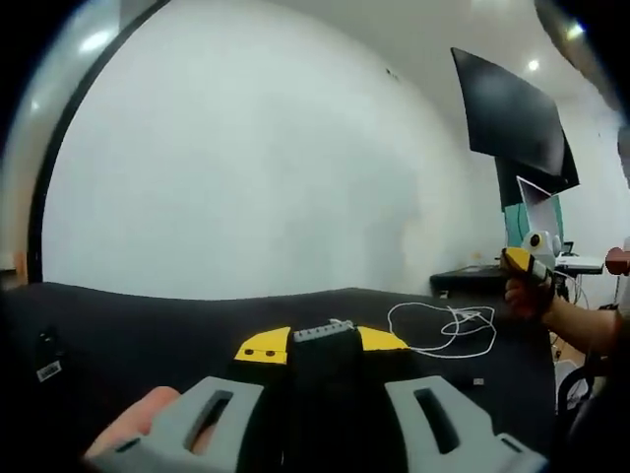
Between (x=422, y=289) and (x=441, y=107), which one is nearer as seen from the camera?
(x=422, y=289)

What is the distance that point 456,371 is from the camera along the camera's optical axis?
16.2cm

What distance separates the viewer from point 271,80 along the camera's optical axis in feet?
2.09

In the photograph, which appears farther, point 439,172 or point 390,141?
point 439,172

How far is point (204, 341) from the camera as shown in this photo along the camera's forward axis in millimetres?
246

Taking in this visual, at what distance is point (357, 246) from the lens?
2.726ft

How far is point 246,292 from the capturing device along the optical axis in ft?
1.88

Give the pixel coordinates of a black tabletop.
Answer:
(137, 325)

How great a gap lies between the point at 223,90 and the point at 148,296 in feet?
2.26

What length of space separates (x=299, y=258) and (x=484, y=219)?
1964 mm

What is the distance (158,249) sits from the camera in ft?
1.42

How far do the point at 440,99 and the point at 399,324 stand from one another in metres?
2.31

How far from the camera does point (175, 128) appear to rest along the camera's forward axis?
17.83 inches

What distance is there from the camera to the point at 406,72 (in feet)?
4.25

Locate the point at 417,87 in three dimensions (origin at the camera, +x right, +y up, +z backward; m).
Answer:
(0.890, 1.350, -1.397)

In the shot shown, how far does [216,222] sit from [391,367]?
574mm

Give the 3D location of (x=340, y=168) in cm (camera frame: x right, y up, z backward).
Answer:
(7.8, 26.2, -79.8)

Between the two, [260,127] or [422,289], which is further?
[422,289]
